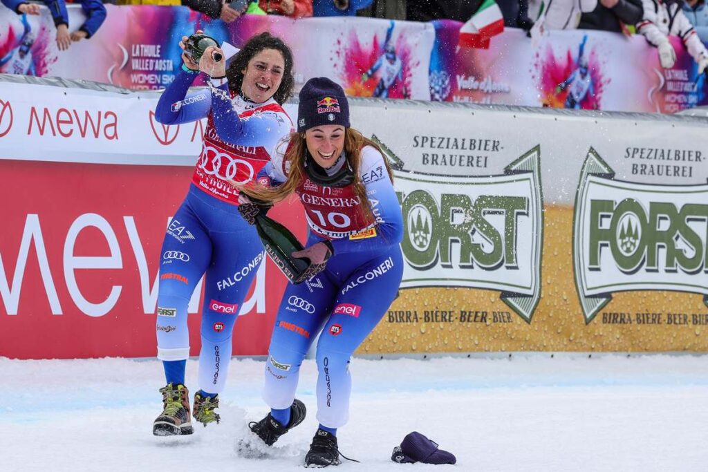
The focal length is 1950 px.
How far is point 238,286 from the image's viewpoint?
10227mm

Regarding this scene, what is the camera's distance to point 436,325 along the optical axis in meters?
15.3

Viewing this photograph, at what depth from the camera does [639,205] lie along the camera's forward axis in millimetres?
16781

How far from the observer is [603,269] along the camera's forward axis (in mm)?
16500

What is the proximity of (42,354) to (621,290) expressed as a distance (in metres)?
5.64

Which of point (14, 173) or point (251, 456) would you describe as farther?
point (14, 173)

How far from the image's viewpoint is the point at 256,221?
8.75m

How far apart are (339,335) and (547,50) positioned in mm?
10657

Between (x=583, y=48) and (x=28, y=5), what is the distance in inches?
255

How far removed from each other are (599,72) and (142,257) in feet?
22.9

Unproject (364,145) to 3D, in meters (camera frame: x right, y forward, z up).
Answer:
(0.04, 8.58, 0.40)

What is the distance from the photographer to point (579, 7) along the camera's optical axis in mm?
19062

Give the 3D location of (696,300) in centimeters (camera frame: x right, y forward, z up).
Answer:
(301, 1717, -56)

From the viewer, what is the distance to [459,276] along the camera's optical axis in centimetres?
1550

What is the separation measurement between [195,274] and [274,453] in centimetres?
140

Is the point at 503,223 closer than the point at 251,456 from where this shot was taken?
No

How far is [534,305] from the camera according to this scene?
52.5 feet

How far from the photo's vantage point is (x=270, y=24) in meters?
16.2

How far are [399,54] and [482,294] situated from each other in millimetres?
2697

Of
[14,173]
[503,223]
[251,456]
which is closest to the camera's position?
[251,456]

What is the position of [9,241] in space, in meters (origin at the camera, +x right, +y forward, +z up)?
(-2.26, 12.82, -0.04)

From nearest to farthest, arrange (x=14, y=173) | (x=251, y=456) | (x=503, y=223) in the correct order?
(x=251, y=456) → (x=14, y=173) → (x=503, y=223)

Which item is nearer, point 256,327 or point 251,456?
point 251,456
